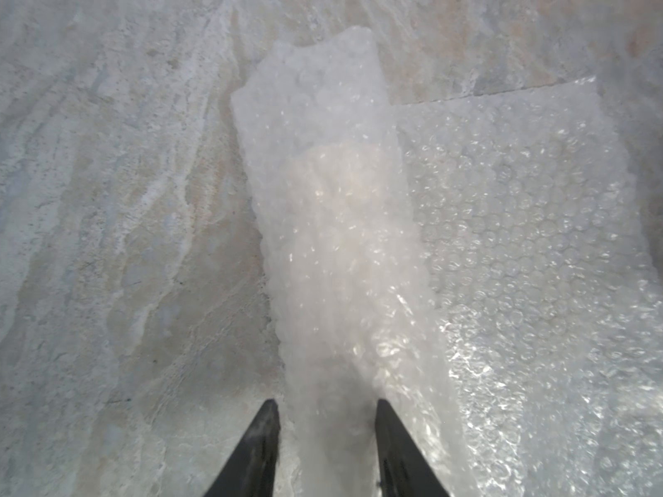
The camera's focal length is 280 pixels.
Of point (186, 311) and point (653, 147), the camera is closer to point (186, 311).
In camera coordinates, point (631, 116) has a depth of 19.7 centimetres.
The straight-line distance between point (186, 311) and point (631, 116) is 31.3 centimetres.
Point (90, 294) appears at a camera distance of 14.4 centimetres.
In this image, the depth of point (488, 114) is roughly 18.6 centimetres.
